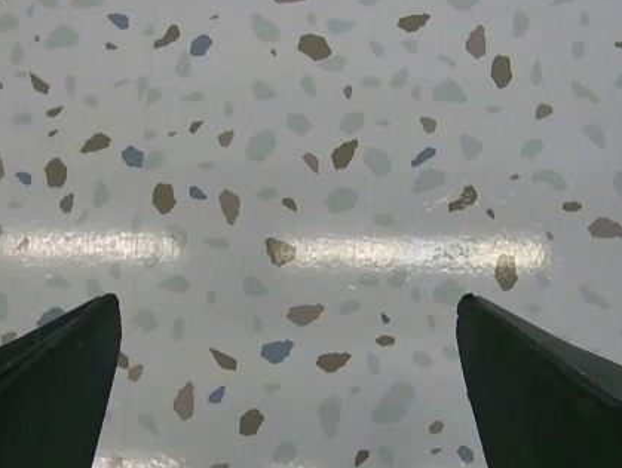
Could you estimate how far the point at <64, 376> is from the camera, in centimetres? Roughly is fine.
11 cm or so.
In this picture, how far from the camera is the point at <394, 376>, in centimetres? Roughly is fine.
About 33 cm.
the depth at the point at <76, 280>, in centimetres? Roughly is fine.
It's 34 cm away.
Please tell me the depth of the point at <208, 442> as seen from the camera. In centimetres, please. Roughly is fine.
33 cm or so.
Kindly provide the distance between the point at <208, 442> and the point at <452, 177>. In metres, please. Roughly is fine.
Just about 0.21 m.
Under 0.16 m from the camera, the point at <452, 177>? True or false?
False
